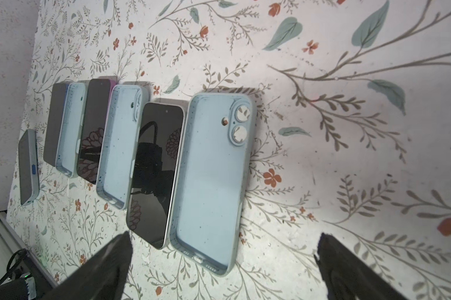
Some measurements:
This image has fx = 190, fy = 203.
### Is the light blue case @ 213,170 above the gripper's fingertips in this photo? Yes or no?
Yes.

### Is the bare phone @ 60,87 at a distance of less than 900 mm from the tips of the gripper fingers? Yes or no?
Yes.

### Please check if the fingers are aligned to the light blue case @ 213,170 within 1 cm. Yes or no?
No.

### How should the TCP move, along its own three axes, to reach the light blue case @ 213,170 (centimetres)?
Shift 1.0 cm left, 2.5 cm down and 9.2 cm forward.

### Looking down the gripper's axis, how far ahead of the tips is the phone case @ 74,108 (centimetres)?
27.1 cm forward.

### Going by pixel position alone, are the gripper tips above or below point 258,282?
The gripper tips appear above point 258,282 in the picture.

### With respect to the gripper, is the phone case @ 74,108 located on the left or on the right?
The answer is left.

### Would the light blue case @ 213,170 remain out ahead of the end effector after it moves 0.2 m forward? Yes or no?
No.

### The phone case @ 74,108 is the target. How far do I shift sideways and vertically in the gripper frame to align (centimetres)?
Aligning the claw with the phone case @ 74,108 in the end effector's frame takes 26.8 cm left and 2.8 cm down.

